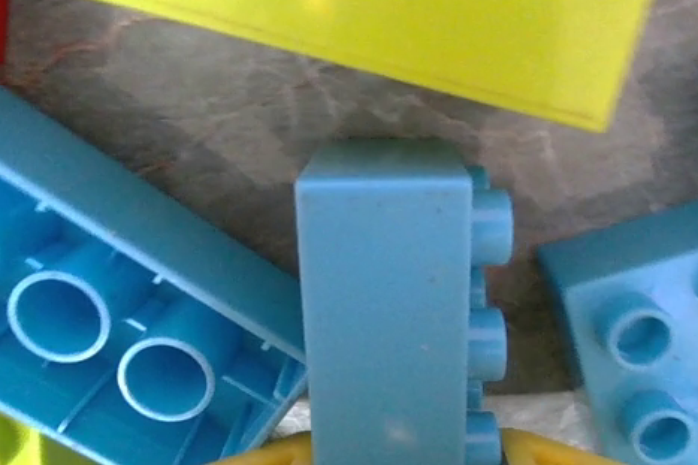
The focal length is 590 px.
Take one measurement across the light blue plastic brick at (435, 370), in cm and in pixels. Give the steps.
Actual span ≈ 2.4 cm
Edge pixels: (310, 370), (504, 370)
Span in the image = 504 - 310 = 194 px
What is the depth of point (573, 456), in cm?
7.9
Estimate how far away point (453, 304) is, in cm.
6.5
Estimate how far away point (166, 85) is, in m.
0.090
